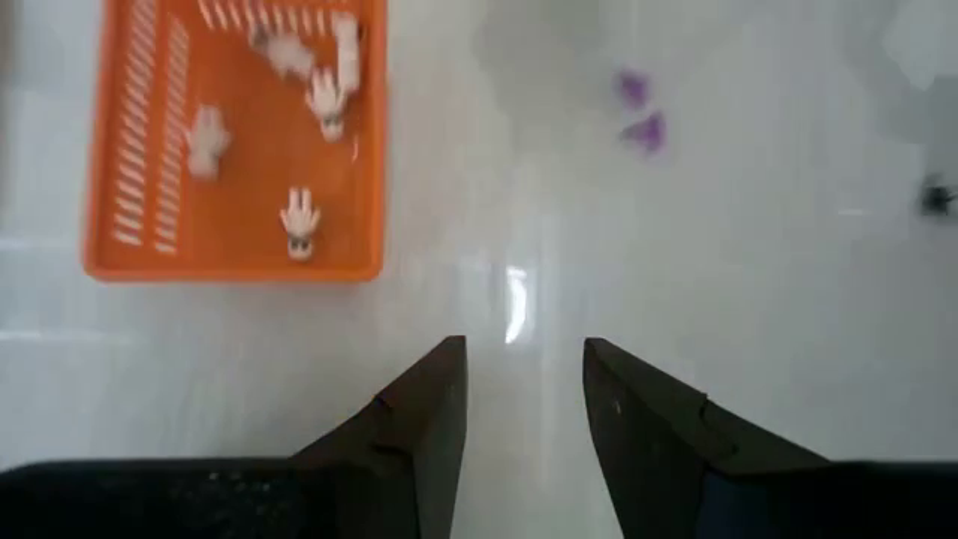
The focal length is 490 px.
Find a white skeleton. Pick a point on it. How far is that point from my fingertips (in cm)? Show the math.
Where the fingertips would meet: pixel (528, 359), depth: about 11.0 cm
White skeleton: pixel (207, 136), depth: about 24.0 cm
Ahead = object depth - fingertip depth = 24.0 - 11.0 = 13.0 cm
Right of the fingertips: about -14.8 cm
Down from the fingertips: about -8.8 cm
Distance = sqrt(ahead^2 + right^2 + down^2) = sqrt(13.0^2 + (-14.8)^2 + (-8.8)^2) = 21.6 cm
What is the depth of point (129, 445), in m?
0.23
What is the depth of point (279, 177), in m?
0.25
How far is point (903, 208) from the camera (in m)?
0.31
